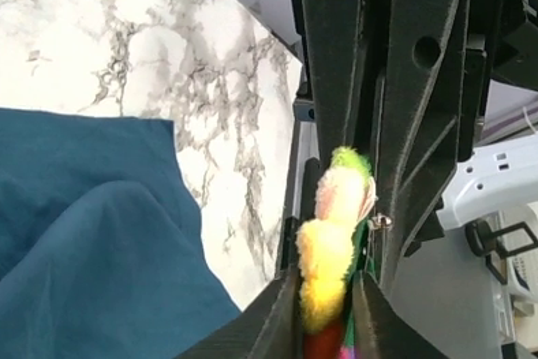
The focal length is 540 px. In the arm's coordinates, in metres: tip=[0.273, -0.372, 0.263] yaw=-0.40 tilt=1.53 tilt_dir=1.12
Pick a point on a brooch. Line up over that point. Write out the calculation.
Brooch: pixel (325, 258)
Going straight down, the gripper lands at: (325, 283)
Offset right in the image: about -0.016 m
Offset up in the image: about -0.006 m (as if seen from straight overhead; perspective puts the point's pixel above the landing spot)
Image right, in the arm's axes = (cos(yaw), sin(yaw)) = (cos(-0.40), sin(-0.40)) = (0.921, -0.389)
Image up, in the arm's axes = (-sin(yaw), cos(yaw)) = (0.389, 0.921)
Move = offset right * image right + offset up * image up = -0.016 * (0.921, -0.389) + (-0.006) * (0.389, 0.921) = (-0.017, 0.001) m
New position = tip + move = (0.273, -0.372) + (-0.017, 0.001) = (0.256, -0.371) m
Distance to move = sqrt((-0.017)^2 + 0.001^2) = 0.017 m
Lined up before moving (within 0.02 m)? 0.017 < 0.02, so yes
